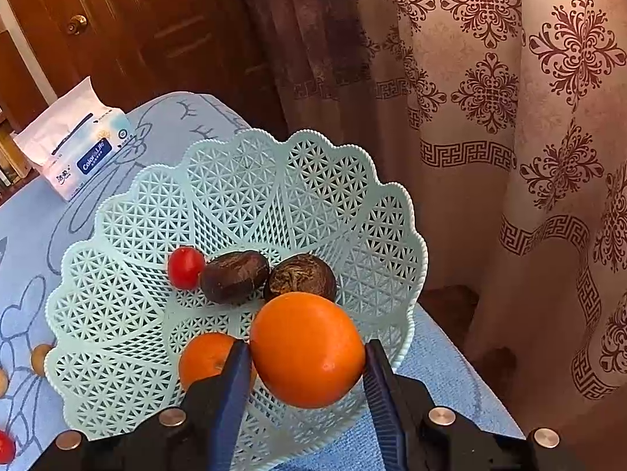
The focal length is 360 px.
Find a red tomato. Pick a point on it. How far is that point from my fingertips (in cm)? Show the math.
Where the fingertips would meet: pixel (307, 358), depth ~ 12.9 cm
Red tomato: pixel (185, 267), depth ~ 21.5 cm
Forward = object depth - fingertip depth = 21.5 - 12.9 = 8.6 cm
Right of the fingertips ~ -7.6 cm
Down from the fingertips ~ -3.2 cm
Straight-line distance = sqrt(forward**2 + right**2 + down**2) = sqrt(8.6**2 + (-7.6)**2 + (-3.2)**2) = 11.9 cm
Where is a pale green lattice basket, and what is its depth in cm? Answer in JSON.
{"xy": [123, 299], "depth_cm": 21.5}
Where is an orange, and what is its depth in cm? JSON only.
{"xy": [207, 358], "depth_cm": 16.1}
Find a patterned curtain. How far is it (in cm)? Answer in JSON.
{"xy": [597, 171], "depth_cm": 33.1}
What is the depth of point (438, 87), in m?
0.487
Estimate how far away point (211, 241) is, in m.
0.250
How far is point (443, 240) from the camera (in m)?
0.748
